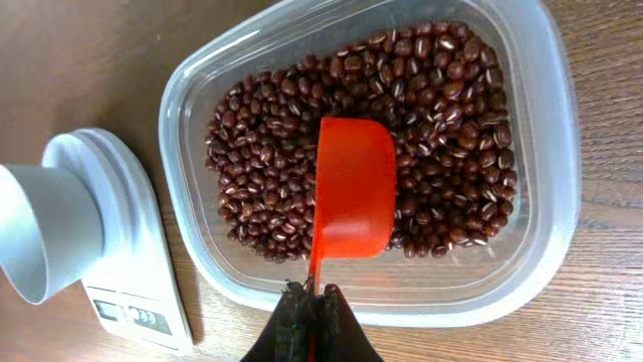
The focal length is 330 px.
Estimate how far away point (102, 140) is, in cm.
28.4
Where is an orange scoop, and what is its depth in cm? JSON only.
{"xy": [356, 151], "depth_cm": 11.4}
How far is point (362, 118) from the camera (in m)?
0.136
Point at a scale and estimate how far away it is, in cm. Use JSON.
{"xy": [128, 282], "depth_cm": 30.7}
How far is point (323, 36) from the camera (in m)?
0.122
